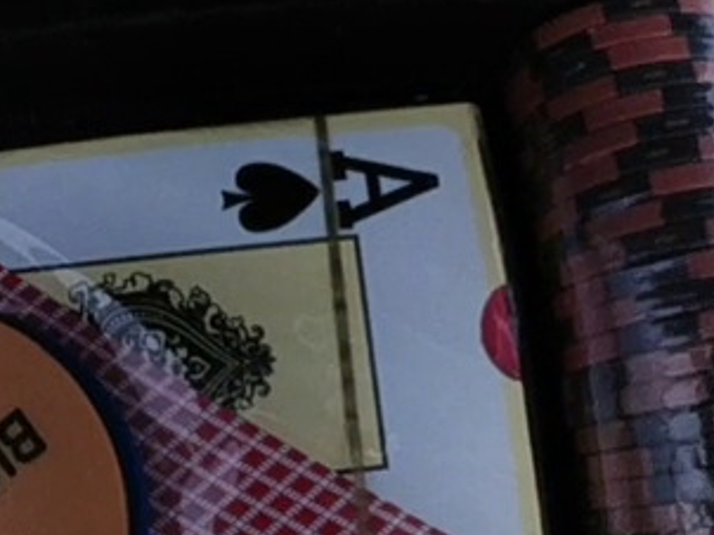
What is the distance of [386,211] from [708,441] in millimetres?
48

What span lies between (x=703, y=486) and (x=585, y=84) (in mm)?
50

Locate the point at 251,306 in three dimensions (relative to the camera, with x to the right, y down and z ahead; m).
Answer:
(-0.013, 0.005, 0.101)

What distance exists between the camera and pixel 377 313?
0.335 feet

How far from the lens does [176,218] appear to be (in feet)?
0.339

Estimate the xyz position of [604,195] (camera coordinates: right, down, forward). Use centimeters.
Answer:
(3.0, -0.9, 9.7)

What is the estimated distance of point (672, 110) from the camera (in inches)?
3.73

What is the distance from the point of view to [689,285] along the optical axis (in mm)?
90

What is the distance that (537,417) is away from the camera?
10.1 centimetres

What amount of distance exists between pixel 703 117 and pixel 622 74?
0.037 feet

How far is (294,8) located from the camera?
100 mm

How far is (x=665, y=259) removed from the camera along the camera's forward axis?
3.60 inches

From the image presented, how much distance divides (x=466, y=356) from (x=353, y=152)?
3.0 cm

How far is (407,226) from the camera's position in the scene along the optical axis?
0.106 meters

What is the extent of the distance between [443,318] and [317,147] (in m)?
0.027

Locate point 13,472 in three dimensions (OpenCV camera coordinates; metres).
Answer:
(-0.038, 0.023, 0.085)

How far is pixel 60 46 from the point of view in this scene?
9.7cm
